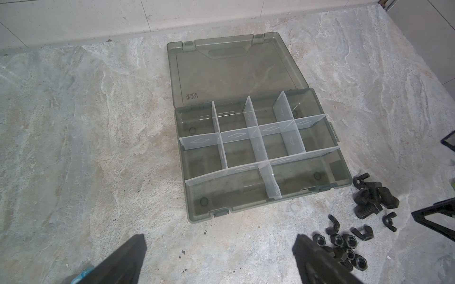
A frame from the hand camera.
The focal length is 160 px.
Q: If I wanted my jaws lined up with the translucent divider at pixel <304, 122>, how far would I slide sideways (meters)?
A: right: 0.172
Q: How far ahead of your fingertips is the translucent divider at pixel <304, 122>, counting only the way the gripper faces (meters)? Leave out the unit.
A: 0.253
